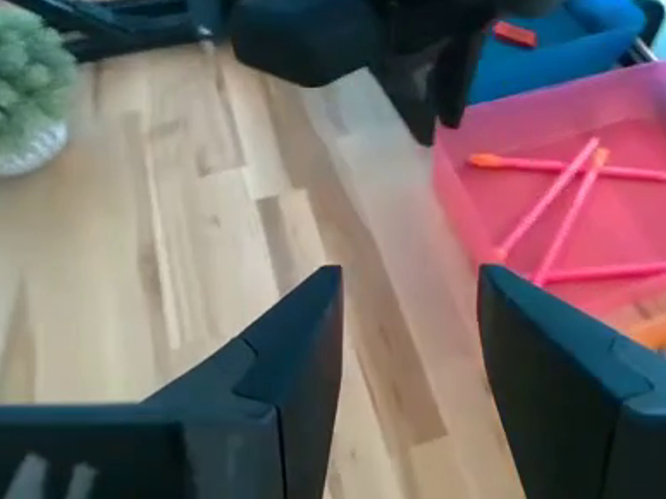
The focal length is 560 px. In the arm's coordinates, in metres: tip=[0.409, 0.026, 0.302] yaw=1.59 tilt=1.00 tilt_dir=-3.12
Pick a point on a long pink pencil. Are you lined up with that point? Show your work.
Long pink pencil: pixel (579, 162)
Going straight down, the gripper lands: below the image
Error right in the image ≈ 0.184 m
Error up in the image ≈ 0.278 m
Image right, in the arm's axes = (cos(yaw), sin(yaw)) = (cos(1.59), sin(1.59)) = (-0.019, 1.000)
Image up, in the arm's axes = (-sin(yaw), cos(yaw)) = (-1.000, -0.019)
Move = error right × image right + error up × image up = 0.184 × (-0.019, 1.000) + 0.278 × (-1.000, -0.019) = (-0.281, 0.179) m
Goal = tip + move = (0.409, 0.026) + (-0.281, 0.179) = (0.128, 0.205) m
Distance to move = √((-0.281)² + 0.179²) = 0.333 m
Lined up (within 0.02 m)? 0.333 ≥ 0.02, so no
